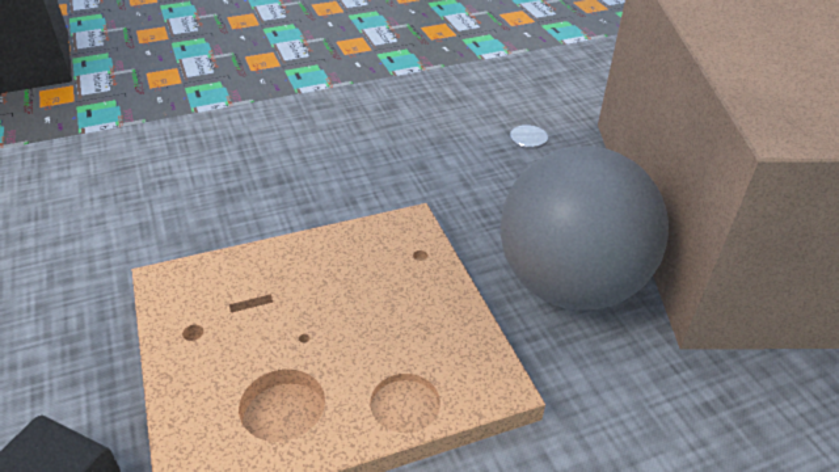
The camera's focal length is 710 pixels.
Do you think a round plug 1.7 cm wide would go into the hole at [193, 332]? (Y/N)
N
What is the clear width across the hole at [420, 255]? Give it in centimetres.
~0.7 cm
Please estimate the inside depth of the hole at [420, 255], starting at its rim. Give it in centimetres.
~0.4 cm
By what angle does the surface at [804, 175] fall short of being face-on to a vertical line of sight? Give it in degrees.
~90 degrees
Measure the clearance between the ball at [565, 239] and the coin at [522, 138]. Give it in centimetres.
~7.4 cm
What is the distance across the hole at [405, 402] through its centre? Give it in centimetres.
~2.5 cm
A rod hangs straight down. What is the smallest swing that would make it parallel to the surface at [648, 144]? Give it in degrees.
~0 degrees
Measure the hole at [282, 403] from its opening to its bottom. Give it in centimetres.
~0.9 cm
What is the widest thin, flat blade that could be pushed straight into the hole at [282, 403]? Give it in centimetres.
~3.0 cm
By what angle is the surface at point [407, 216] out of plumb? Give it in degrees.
~90 degrees
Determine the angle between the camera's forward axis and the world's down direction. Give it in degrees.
~48 degrees
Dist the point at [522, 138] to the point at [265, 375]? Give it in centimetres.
~20.3 cm
